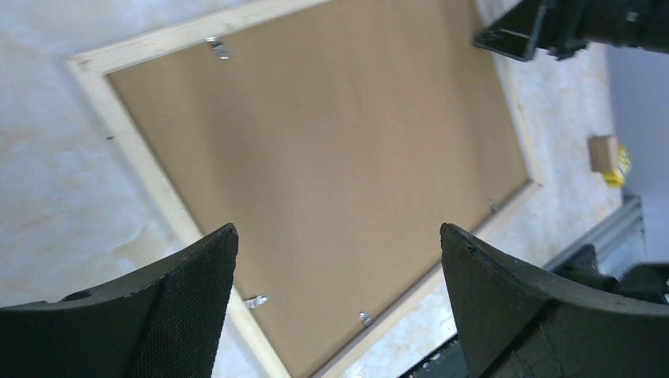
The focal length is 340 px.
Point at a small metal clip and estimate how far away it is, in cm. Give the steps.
Pixel: (214, 41)
Endpoints: (211, 37), (227, 59)
Size in pixels = sqrt((227 - 211)^2 + (59 - 37)^2) = 27 px
Real size ≈ 2.1 cm
Depth = focal length * real size / size in pixels = 340 * 2.1 / 27 = 26.4 cm
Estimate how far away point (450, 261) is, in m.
0.136
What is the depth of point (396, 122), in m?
0.376
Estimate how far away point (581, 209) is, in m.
0.585
